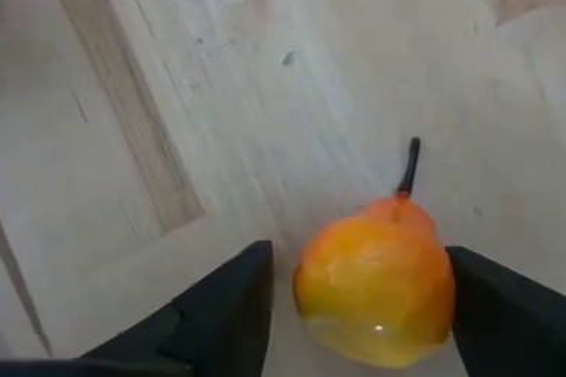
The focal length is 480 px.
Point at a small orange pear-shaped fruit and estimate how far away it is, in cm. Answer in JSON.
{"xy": [376, 279], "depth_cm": 8.5}
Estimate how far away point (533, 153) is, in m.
0.117
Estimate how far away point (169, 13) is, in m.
0.118
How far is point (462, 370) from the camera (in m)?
0.108
